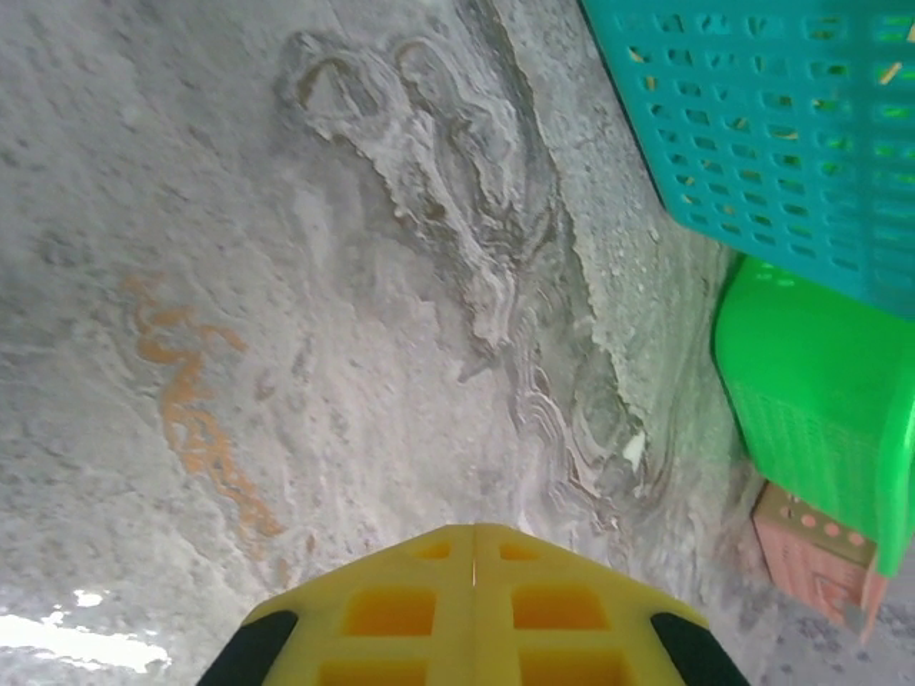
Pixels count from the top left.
Assess: does a 36 mm forward motion of the gripper take the fingertips past the teal basket @ 769,110?
A) Yes
B) No
-> B
To avoid a collision with the green basket @ 815,363, should the gripper sidestep left or right?
A) left
B) right
-> A
Moving the green basket @ 815,363 toward the teal basket @ 769,110: up or down, as seen in the picture?
A) down
B) up
-> B
